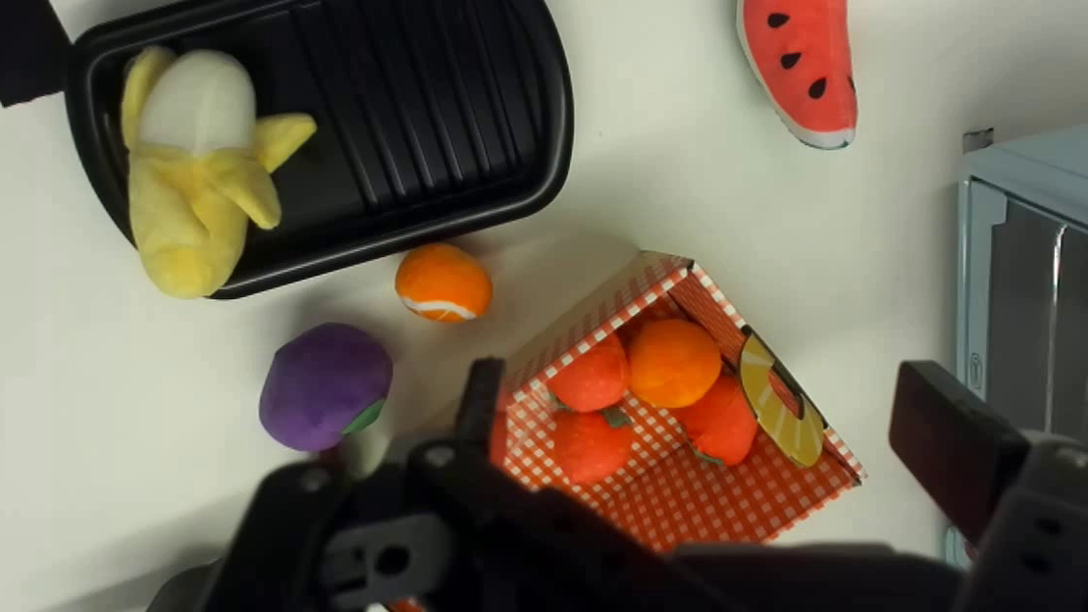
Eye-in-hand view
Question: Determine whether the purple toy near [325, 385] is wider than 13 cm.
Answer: Nope

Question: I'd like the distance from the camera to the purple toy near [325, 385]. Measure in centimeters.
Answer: 40.6

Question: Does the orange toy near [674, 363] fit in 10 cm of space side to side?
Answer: Yep

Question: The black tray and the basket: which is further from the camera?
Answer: basket

